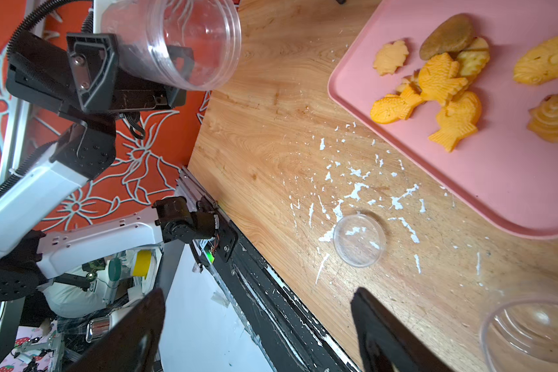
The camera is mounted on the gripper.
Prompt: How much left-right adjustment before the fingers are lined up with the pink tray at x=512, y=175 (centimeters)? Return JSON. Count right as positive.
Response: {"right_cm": 24.0}

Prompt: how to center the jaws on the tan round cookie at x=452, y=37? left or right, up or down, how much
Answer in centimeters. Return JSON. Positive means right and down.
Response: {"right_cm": 21.5, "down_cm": -10.7}

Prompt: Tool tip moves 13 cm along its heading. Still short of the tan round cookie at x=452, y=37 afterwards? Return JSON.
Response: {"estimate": true}

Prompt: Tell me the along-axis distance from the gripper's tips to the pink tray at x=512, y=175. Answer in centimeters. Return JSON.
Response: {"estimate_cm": 12.6}

